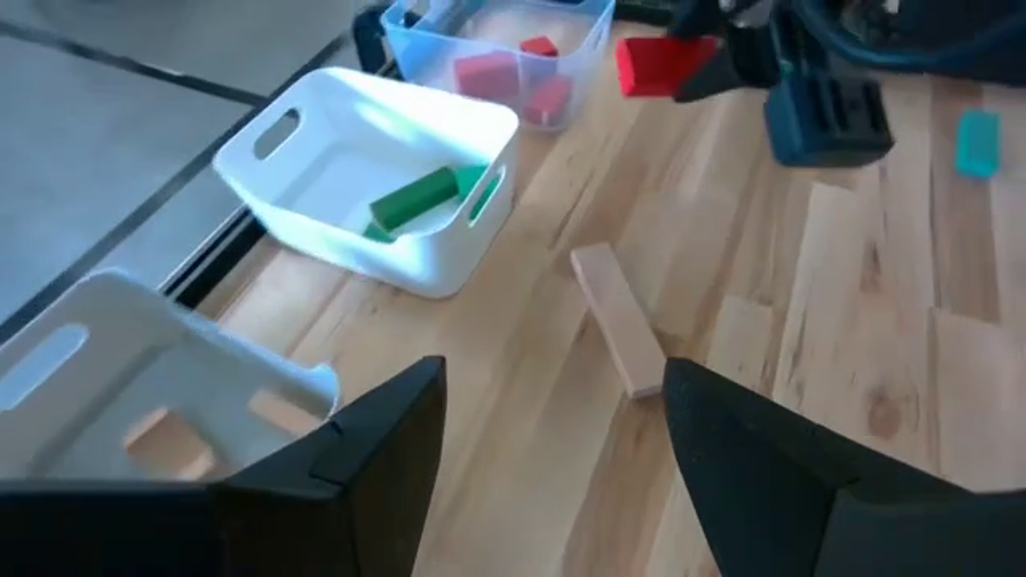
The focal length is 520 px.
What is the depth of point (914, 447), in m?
0.306
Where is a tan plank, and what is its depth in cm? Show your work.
Position in the image: (618, 318)
Opposite edges: (600, 329), (642, 309)
Size in the image = √((642 - 600)² + (329 - 309)²) = 47 px
Physical size ≈ 3.2 cm
Distance from the camera = focal length × physical size / size in the image = 520 × 3.2 / 47 = 35.4 cm
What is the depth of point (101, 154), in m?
1.940
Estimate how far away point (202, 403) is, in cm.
34.4
